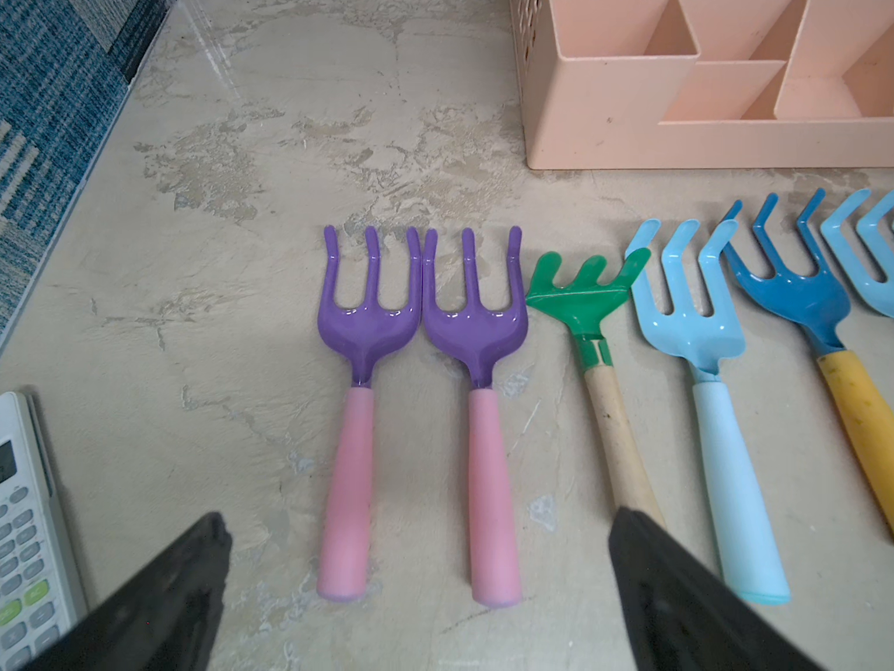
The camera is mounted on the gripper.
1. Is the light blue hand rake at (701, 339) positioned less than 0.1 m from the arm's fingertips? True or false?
false
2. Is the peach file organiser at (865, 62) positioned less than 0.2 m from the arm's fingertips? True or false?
false
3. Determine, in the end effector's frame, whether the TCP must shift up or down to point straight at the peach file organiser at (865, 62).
up
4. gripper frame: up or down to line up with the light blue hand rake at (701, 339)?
down
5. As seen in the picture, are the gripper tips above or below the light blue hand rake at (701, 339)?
below
